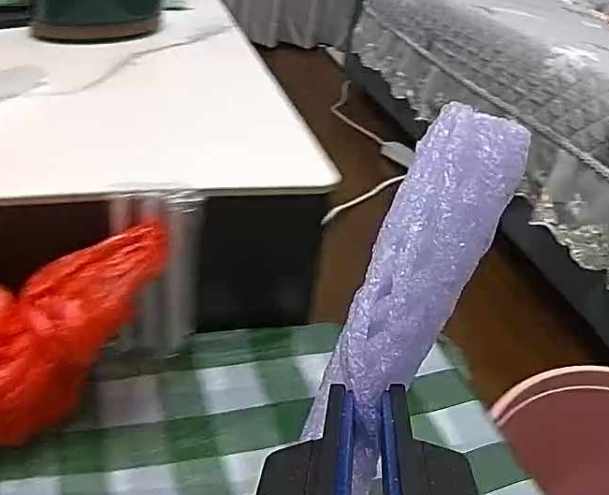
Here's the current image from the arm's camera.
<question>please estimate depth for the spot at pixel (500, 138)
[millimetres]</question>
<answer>117 millimetres</answer>
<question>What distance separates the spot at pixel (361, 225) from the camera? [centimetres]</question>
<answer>108.3 centimetres</answer>
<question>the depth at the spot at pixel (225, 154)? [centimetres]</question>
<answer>31.8 centimetres</answer>
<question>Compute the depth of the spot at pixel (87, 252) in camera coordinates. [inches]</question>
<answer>10.3 inches</answer>
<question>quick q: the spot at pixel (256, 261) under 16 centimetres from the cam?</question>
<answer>No</answer>
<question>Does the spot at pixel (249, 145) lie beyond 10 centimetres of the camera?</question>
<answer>Yes</answer>
